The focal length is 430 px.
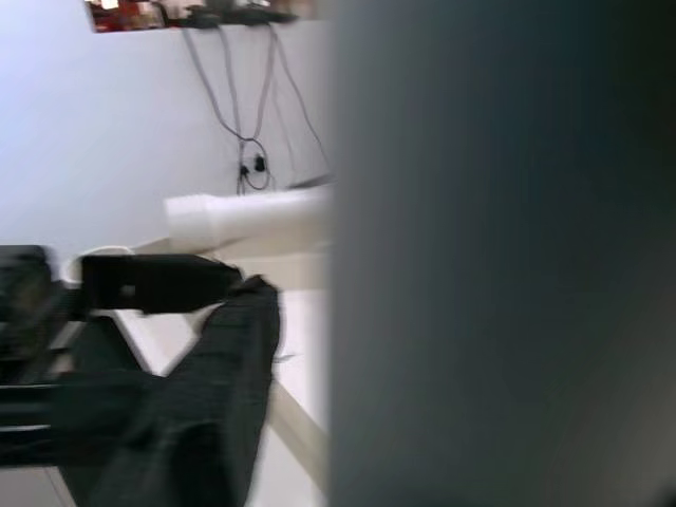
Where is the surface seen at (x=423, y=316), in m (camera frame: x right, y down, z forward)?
(0.013, 0.010, 0.066)

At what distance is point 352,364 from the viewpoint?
0.072 metres

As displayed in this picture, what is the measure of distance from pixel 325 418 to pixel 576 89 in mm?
59

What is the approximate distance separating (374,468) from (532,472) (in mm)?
24

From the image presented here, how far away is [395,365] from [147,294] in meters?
0.136

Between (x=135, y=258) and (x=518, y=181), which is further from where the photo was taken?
(x=135, y=258)

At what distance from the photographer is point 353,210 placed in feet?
0.220

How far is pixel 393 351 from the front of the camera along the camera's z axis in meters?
0.068

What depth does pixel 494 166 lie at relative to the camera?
62mm

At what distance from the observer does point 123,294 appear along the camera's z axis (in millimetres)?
172

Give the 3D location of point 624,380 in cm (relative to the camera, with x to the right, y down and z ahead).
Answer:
(4.2, 1.9, 6.3)

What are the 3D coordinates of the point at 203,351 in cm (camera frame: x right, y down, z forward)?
(-2.4, 1.8, 7.7)

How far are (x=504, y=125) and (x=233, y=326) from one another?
59 mm

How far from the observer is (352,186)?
6.6 cm

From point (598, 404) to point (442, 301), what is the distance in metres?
0.028

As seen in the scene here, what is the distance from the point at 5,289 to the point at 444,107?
0.144 metres

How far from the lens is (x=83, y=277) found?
0.167 meters

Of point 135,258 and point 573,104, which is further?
point 135,258

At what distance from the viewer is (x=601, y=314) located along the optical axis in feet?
0.204

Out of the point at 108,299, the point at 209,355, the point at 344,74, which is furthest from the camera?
the point at 108,299

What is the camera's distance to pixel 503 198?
0.062 metres

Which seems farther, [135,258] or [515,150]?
[135,258]

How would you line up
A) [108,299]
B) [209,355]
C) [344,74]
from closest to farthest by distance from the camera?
[344,74]
[209,355]
[108,299]
